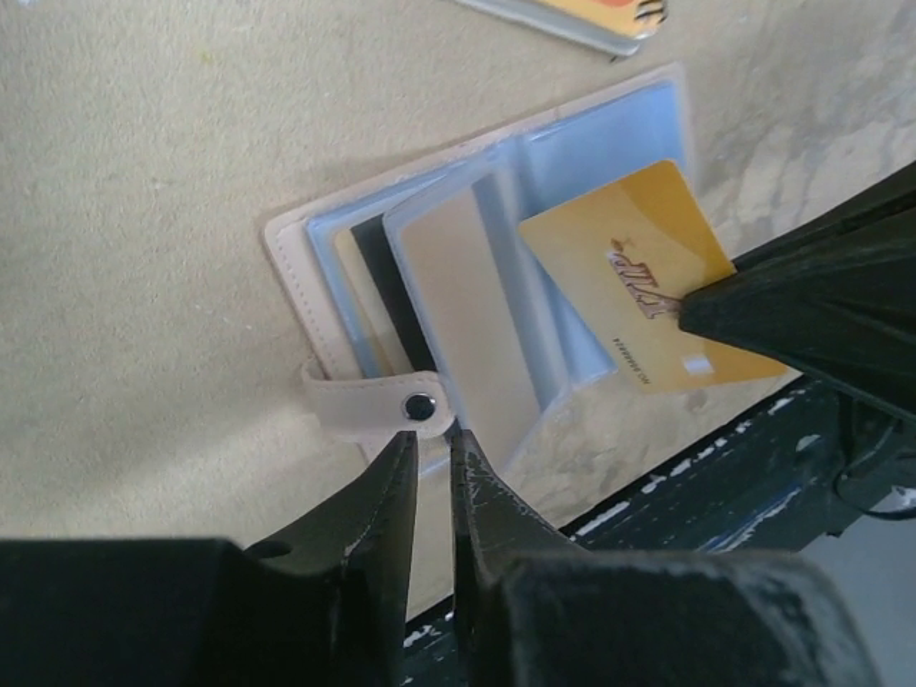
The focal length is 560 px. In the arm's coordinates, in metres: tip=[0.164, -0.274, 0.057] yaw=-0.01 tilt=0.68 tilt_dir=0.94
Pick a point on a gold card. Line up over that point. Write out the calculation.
Gold card: pixel (624, 249)
Going straight down, the gripper lands at: (411, 418)
Gap right in the picture ~ 0.065 m
Gap up in the picture ~ 0.048 m
Picture right, in the arm's axes = (cos(yaw), sin(yaw)) = (cos(-0.01), sin(-0.01)) = (1.000, -0.010)
Picture up, in the arm's axes = (-sin(yaw), cos(yaw)) = (0.010, 1.000)
Move = gap right * picture right + gap up * picture up = 0.065 * (1.000, -0.010) + 0.048 * (0.010, 1.000) = (0.065, 0.047) m
New position = tip + move = (0.164, -0.274) + (0.065, 0.047) = (0.229, -0.227) m
Distance to move = sqrt(0.065**2 + 0.047**2) = 0.080 m
Lined up before the move (within 0.02 m)? 0.080 >= 0.02, so no
